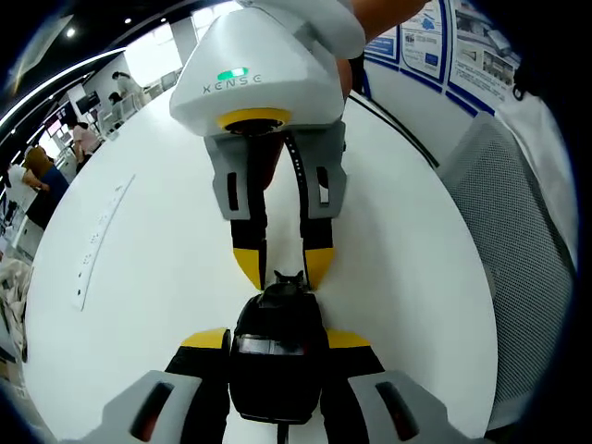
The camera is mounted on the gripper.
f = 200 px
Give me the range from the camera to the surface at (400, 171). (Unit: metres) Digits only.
0.245
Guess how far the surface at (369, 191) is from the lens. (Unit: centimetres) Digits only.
22.7
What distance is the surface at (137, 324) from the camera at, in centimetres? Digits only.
15.7
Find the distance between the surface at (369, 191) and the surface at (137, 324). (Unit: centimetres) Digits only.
32.0
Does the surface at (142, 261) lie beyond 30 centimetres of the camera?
Nope
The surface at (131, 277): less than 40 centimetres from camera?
Yep
